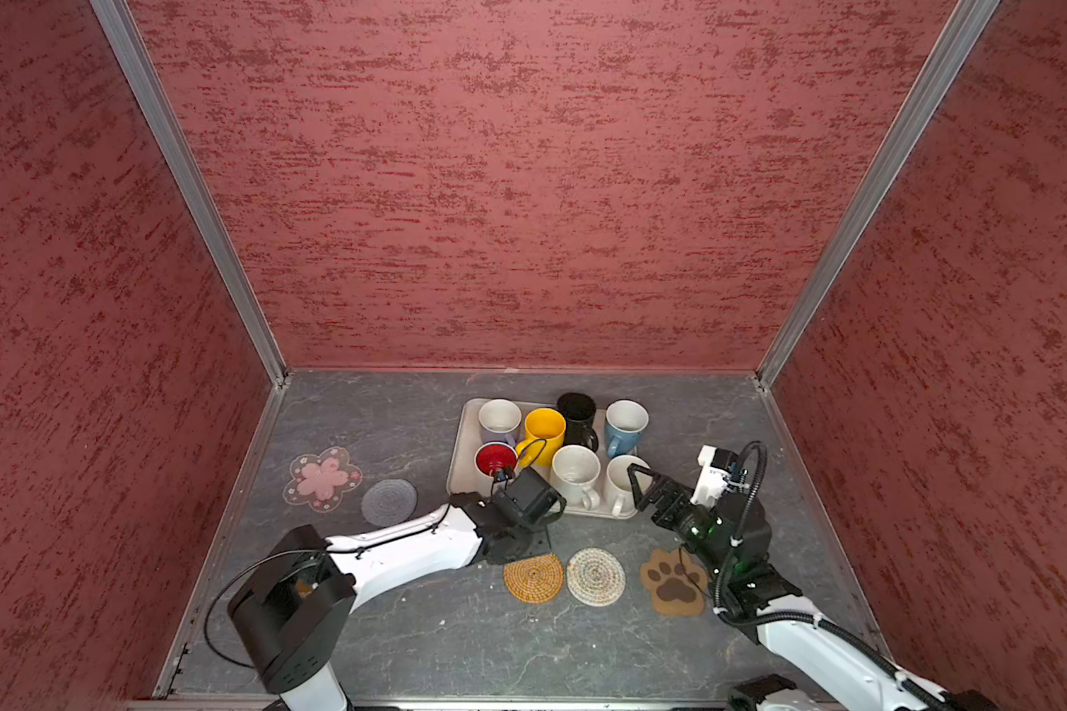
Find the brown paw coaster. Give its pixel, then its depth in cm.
(675, 583), 90.5 cm
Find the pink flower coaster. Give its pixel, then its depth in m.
(319, 482), 1.049 m
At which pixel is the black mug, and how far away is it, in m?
(577, 408), 1.038 m
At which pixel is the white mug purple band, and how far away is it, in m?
(499, 420), 1.096 m
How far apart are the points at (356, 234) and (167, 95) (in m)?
0.343
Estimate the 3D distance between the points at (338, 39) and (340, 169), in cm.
19.3
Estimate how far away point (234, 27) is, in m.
0.737
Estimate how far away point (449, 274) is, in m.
1.057
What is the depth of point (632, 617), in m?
0.874
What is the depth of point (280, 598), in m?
0.483
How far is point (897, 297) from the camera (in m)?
0.865
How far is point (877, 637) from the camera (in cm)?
89.8
